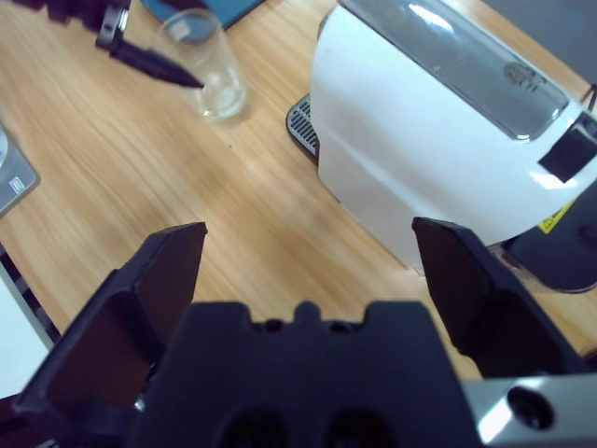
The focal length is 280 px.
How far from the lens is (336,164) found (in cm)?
29.5

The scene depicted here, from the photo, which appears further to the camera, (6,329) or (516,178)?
(6,329)

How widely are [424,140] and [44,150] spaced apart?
514mm

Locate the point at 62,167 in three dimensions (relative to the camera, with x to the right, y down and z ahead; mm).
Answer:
(-352, -100, 392)

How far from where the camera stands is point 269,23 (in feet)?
1.438

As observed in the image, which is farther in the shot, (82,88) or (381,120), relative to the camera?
(82,88)

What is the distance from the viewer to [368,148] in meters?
0.228

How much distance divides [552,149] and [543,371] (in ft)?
0.488

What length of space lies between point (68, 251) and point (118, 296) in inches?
15.90

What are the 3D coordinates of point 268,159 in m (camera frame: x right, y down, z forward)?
(-0.055, -0.110, 0.393)

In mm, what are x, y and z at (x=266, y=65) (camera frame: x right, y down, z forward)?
(-62, -262, 423)

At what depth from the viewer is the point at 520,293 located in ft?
0.227

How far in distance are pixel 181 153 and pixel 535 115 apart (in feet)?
1.297

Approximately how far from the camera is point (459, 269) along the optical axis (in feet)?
0.290

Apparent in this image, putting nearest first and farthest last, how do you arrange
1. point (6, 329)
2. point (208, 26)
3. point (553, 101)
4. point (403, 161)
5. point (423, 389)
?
point (423, 389)
point (553, 101)
point (403, 161)
point (208, 26)
point (6, 329)

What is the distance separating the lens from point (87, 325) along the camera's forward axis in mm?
61

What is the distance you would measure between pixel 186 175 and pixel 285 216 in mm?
153

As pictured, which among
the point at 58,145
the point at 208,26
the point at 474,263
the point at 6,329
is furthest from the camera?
the point at 58,145

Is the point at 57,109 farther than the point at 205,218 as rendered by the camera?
Yes

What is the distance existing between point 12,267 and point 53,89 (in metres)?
0.277

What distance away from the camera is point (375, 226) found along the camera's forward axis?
335 millimetres

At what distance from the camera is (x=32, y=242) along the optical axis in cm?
37.1

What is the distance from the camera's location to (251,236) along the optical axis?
0.371 m
